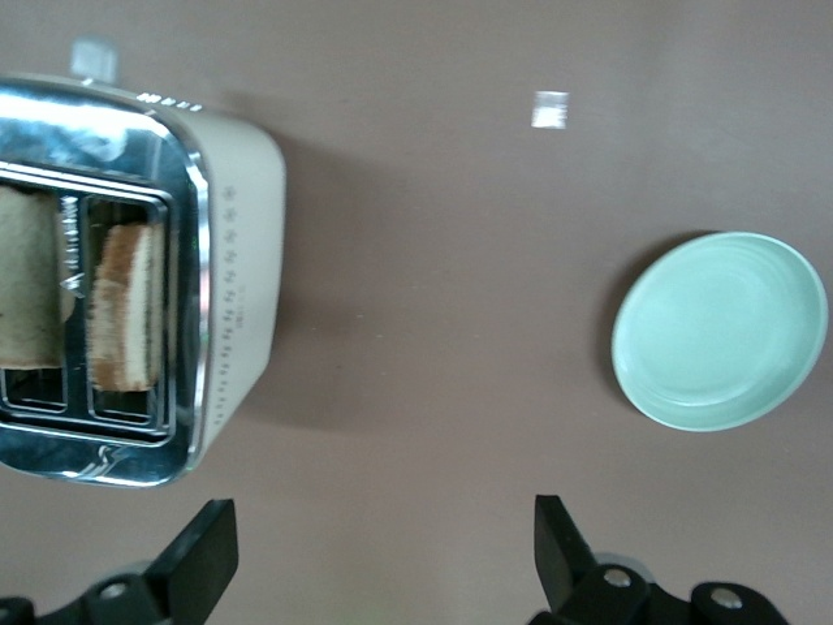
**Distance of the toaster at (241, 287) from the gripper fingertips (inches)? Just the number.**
9.1

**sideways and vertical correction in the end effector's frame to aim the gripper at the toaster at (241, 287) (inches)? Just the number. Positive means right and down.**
(-4.5, -2.6)

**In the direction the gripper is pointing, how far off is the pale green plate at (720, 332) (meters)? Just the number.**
0.326

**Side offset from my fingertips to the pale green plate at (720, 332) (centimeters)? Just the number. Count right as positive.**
+30.1

